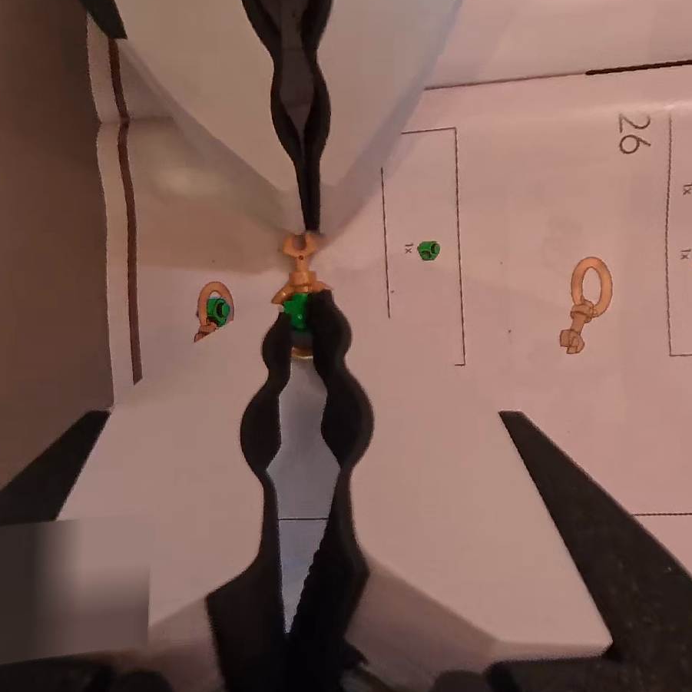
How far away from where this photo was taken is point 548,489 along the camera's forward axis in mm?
83

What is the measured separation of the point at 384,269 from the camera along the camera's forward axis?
0.149m

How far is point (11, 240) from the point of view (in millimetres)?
154

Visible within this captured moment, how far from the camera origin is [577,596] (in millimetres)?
70

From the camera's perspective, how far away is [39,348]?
15.4cm

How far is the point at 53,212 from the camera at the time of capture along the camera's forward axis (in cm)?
15.4

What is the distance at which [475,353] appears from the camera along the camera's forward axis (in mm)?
147
